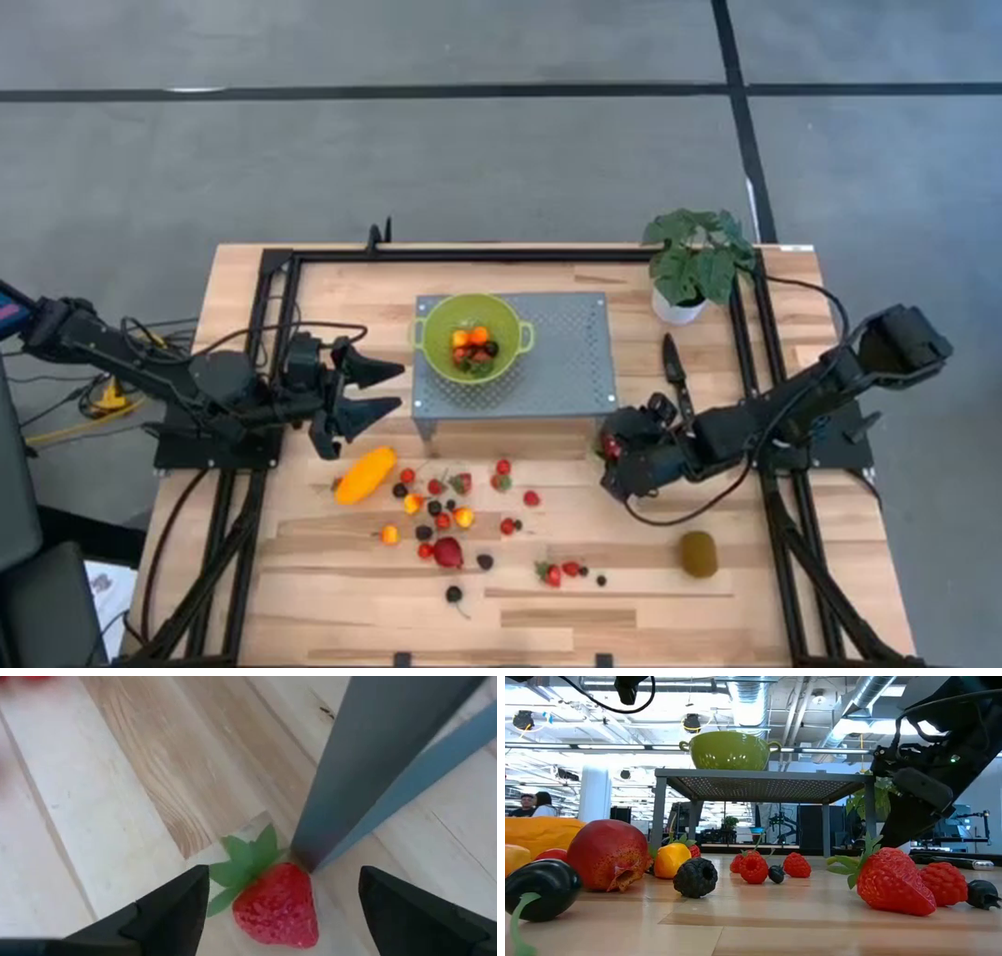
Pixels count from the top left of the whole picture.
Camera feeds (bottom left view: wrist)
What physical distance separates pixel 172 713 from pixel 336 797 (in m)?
0.11

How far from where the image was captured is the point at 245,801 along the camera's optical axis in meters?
0.14

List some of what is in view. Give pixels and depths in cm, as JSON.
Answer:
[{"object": "strawberry", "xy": [275, 907], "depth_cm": 10.9}]

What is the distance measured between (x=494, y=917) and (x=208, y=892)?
11.8 cm

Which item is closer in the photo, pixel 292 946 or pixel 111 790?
pixel 292 946

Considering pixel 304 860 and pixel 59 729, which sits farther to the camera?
pixel 59 729

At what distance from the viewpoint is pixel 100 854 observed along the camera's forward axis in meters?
0.13

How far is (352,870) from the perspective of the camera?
0.13 m

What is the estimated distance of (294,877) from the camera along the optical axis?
0.375 ft

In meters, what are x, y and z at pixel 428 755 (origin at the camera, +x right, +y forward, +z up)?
(0.086, 0.143, 0.029)

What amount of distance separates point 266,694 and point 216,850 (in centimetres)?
8.4

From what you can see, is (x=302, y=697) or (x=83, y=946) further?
(x=302, y=697)

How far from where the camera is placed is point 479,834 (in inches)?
5.18

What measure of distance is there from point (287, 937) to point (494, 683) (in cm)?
16.7

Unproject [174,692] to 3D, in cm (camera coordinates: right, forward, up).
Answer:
(-3.8, 15.9, 6.4)

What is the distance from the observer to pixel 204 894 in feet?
0.32

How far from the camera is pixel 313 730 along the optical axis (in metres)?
0.15

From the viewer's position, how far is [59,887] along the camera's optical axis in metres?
0.13
